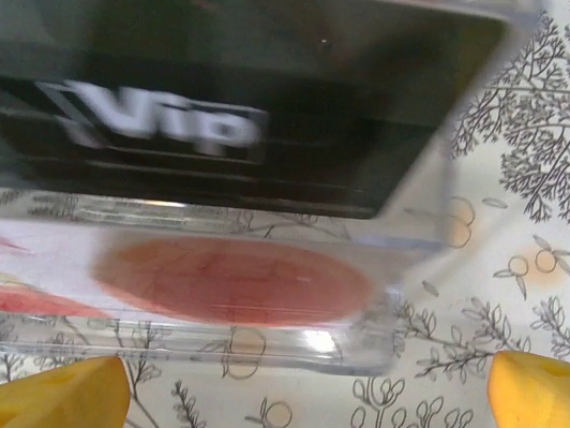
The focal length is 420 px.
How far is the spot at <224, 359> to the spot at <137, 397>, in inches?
The straight-line distance between the spot at <224, 359> and the spot at <137, 397> is 0.9 inches.
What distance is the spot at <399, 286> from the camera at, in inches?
From the lens, the spot at <399, 286> is about 4.6 inches away.
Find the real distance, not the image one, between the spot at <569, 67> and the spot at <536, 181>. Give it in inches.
distance from the spot at <569, 67> to the spot at <536, 181> is roughly 1.6 inches
